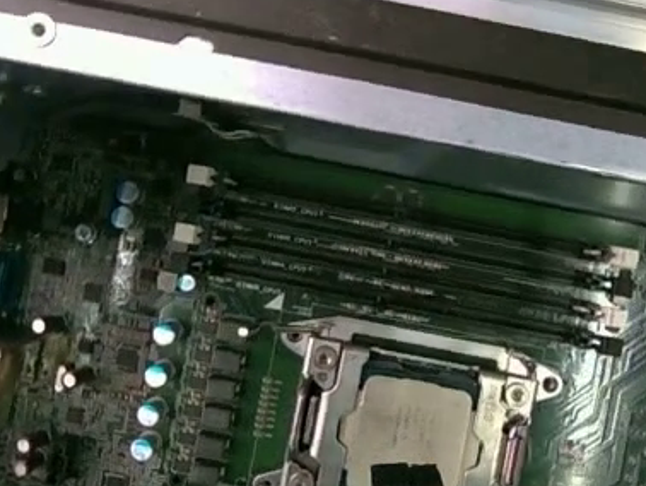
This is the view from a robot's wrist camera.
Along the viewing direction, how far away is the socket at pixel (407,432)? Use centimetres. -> That's 23.7 centimetres.
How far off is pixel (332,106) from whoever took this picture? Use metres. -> Looks like 0.097 metres.
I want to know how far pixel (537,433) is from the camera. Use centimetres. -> About 24.2 centimetres.
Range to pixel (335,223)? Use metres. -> Estimated at 0.244 metres.
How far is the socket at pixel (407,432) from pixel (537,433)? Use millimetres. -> approx 48 millimetres
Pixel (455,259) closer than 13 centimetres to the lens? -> no
